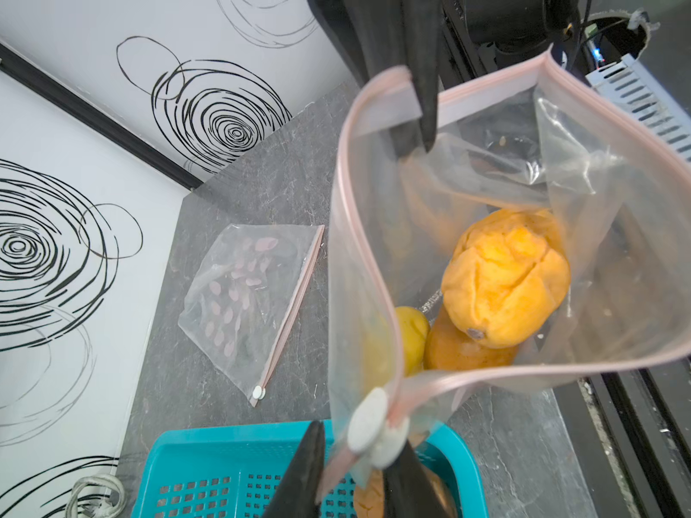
Order the white slider seen at (369,426) and the spot at pixel (25,386) by distance to the camera: which is closest?
A) the white slider seen at (369,426)
B) the spot at pixel (25,386)
A

Order the spot at pixel (170,500) and the spot at pixel (302,269) by distance to the camera: which is closest?
A) the spot at pixel (302,269)
B) the spot at pixel (170,500)
B

Order the spot at pixel (407,405) and the spot at pixel (619,61) by distance to the camera: which is closest?
A) the spot at pixel (619,61)
B) the spot at pixel (407,405)
B

Say the depth of the spot at pixel (675,18).
A) 7 inches
B) 11 inches
B

